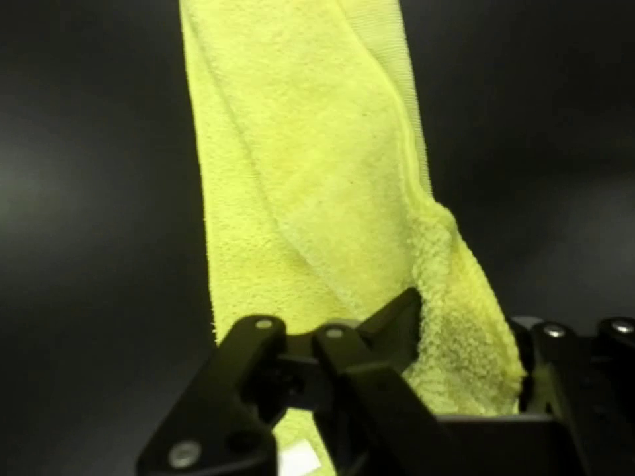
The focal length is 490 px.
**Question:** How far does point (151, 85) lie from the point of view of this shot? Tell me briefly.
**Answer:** The distance between the lens and point (151, 85) is 26.8 cm.

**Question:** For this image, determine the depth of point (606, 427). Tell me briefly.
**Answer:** The estimated depth of point (606, 427) from the camera is 8.3 cm.

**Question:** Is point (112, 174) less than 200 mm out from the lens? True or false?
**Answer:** false

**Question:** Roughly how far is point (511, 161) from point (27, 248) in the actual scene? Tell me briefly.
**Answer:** Taking depth into account, point (511, 161) and point (27, 248) are 28.3 cm apart.

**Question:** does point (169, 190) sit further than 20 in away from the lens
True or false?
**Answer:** false

